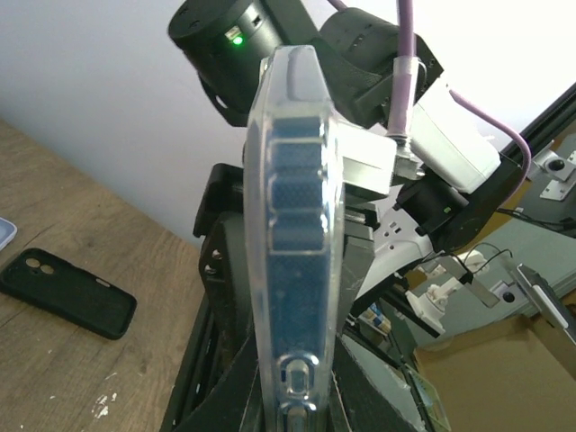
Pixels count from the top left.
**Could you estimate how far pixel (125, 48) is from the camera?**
Its depth is about 62.1 cm.

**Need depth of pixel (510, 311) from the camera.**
I'd say 332.8 cm.

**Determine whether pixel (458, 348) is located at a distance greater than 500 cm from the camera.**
no

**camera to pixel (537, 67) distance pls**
About 65.3 cm.

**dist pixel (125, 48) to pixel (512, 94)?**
It's about 72.7 cm.

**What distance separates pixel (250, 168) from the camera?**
That's 5.5 cm.

